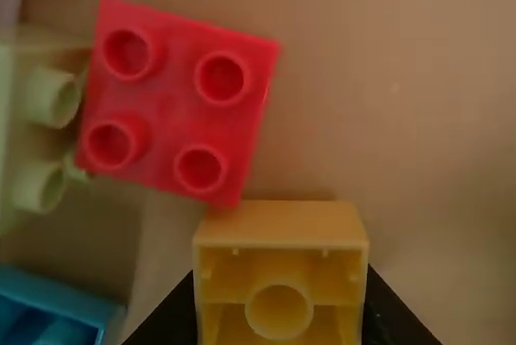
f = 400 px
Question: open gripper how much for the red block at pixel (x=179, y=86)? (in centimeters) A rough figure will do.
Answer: roughly 3 centimeters

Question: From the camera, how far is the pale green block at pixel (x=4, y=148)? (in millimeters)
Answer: roughly 62 millimeters

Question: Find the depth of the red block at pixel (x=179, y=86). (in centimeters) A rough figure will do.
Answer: roughly 7 centimeters

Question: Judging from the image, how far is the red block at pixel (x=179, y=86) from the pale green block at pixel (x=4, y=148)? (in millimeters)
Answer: roughly 29 millimeters

